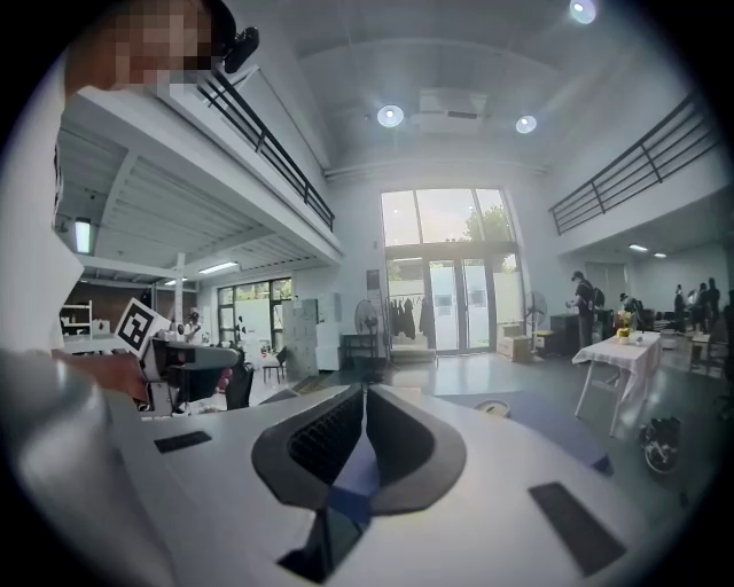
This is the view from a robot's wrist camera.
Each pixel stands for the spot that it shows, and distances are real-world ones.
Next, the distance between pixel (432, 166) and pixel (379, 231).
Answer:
around 7.8 ft
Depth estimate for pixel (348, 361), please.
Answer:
around 12.6 ft
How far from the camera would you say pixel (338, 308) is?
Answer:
around 13.0 ft
